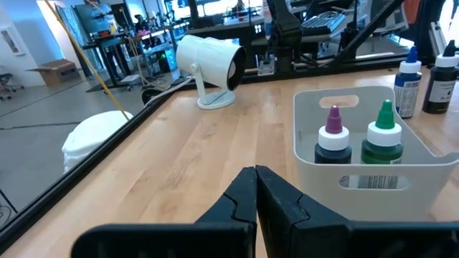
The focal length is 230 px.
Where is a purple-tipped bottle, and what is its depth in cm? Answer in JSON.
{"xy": [333, 150], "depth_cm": 23.4}
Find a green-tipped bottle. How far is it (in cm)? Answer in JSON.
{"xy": [381, 145], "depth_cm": 22.3}
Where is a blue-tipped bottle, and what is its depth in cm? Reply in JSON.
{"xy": [409, 76], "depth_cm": 38.0}
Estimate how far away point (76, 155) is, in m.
1.11
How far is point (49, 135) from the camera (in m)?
2.86
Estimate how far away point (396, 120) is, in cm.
30.5
